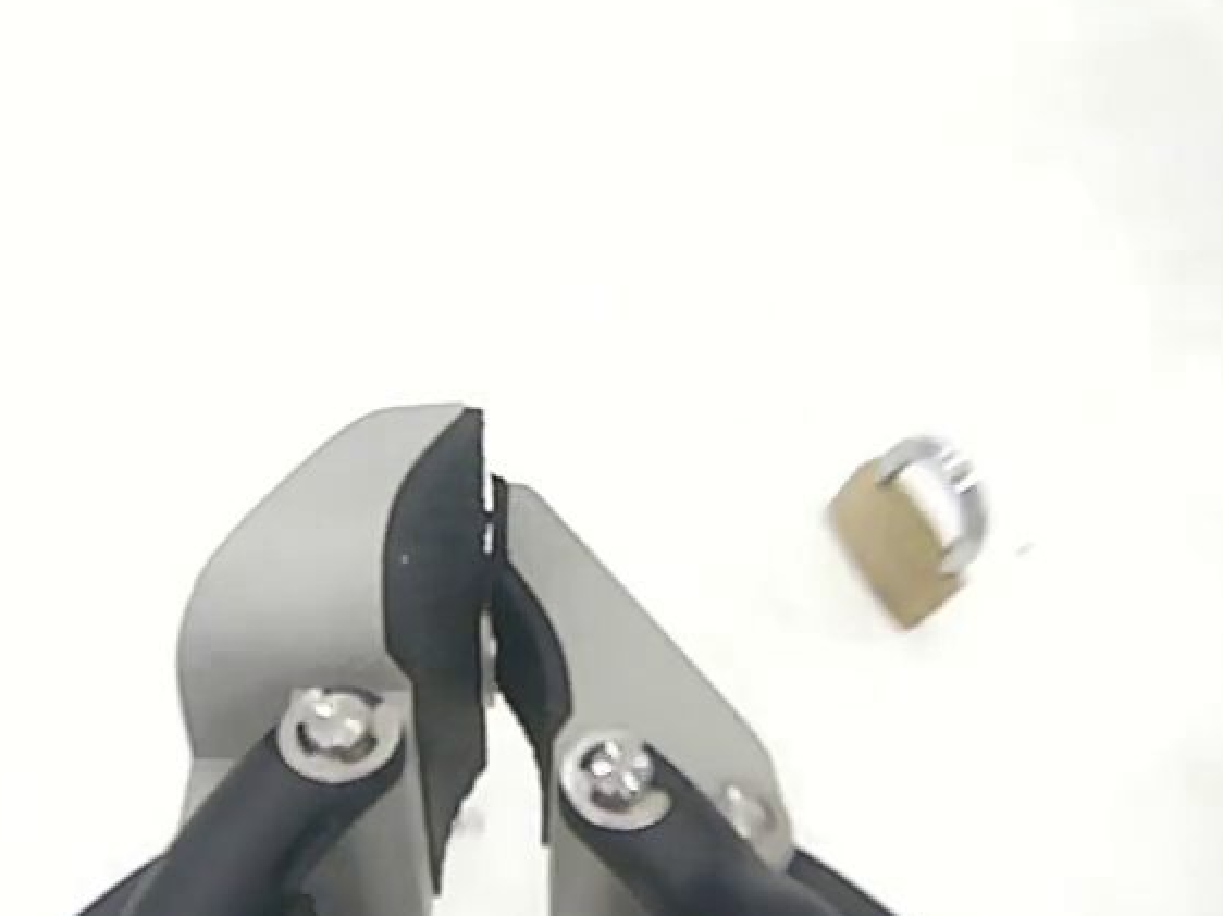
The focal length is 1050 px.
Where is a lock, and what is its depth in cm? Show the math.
Location: (908, 514)
Edge pixels: (875, 459), (960, 586)
Size in pixels = √((960 − 875)² + (586 − 459)²) = 153 px
Actual size ≈ 4.2 cm
Distance = focal length × actual size / size in pixels = 1050 × 4.2 / 153 = 28.8 cm
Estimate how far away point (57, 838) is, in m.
0.278
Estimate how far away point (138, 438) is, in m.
0.328
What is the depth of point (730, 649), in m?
0.309
